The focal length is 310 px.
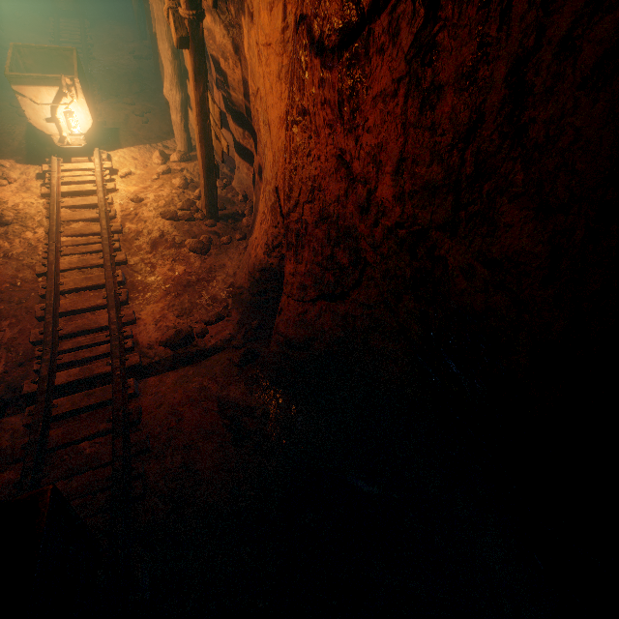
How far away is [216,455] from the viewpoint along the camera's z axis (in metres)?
3.08

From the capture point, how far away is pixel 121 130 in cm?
739

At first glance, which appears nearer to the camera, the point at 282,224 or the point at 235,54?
the point at 282,224

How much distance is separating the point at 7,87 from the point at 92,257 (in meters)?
7.21

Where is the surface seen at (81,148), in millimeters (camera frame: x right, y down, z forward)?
(-4844, -3425, 6582)

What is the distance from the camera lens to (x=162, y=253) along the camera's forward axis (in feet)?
17.2

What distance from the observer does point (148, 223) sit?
5527mm

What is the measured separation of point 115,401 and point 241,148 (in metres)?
4.91

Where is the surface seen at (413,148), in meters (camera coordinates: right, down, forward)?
(0.51, -0.79, 1.52)

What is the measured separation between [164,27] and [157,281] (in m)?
4.59

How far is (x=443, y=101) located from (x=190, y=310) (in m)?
4.17

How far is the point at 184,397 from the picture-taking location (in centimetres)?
360

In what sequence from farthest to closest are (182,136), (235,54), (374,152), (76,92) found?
1. (182,136)
2. (76,92)
3. (235,54)
4. (374,152)

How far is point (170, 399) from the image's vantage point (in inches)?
141

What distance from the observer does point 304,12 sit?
6.96 feet

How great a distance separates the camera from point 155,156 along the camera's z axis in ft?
22.5

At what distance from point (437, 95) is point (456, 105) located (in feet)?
0.39

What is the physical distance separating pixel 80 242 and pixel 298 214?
4.14 metres

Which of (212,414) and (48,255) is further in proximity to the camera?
(48,255)

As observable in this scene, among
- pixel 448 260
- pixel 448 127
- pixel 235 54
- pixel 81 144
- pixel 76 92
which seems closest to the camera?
pixel 448 127

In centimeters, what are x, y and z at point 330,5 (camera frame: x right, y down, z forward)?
(12, -170, 173)

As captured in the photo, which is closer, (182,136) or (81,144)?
(81,144)

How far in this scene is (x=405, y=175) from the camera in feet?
5.29
